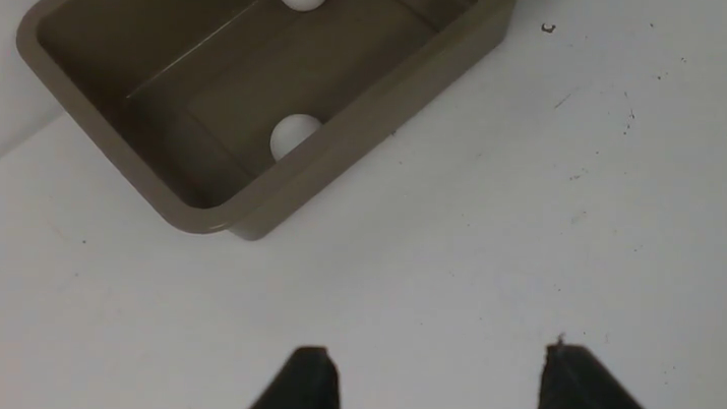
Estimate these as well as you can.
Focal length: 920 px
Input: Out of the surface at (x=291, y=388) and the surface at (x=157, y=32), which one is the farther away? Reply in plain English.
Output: Probably the surface at (x=157, y=32).
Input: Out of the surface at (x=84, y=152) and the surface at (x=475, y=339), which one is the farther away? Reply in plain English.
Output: Probably the surface at (x=84, y=152).
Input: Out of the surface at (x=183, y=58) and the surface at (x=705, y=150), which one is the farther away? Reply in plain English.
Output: Probably the surface at (x=183, y=58).
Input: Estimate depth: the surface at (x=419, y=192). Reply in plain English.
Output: It's about 60.3 cm away.
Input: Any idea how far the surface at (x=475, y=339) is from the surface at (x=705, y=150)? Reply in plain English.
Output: Approximately 19.8 cm.
